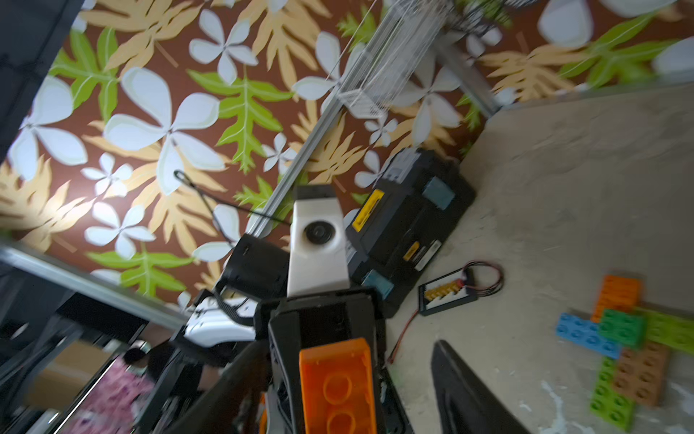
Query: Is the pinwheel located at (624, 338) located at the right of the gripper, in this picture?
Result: Yes.
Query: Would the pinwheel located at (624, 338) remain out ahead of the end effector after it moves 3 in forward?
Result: Yes.
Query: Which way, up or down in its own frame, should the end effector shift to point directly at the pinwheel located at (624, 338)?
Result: Down.
